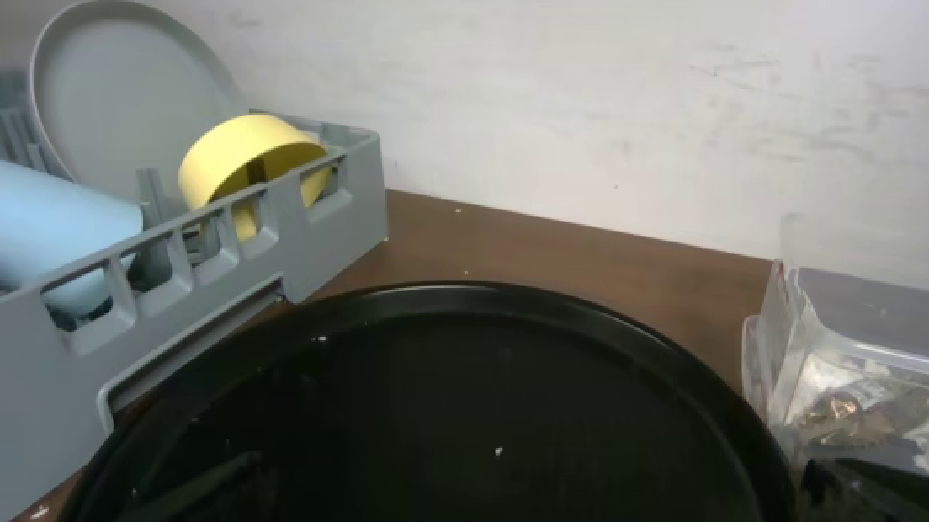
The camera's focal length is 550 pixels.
The distance separating the light-blue cup from the fingertips is 0.348m.
The gripper's remaining advance to be level with the yellow bowl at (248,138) is 0.338m.
Pointing the fingers straight at the yellow bowl calls for a shift of 0.215m to the left and 0.001m up.
